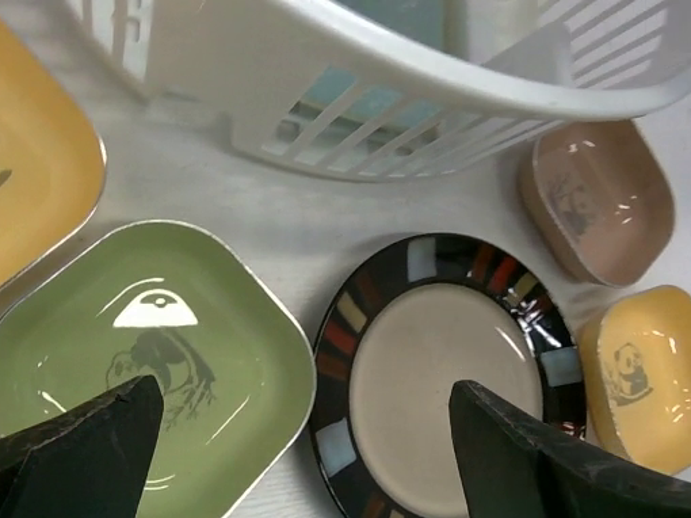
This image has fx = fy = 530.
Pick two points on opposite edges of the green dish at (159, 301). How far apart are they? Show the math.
True size ≈ 14.2 cm
Edges: (46, 283), (260, 476)
Size in pixels = √((260 − 46)² + (476 − 283)²) = 288 px
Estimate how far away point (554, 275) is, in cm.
43.2
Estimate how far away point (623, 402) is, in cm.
44.5
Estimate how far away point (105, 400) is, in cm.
12.2
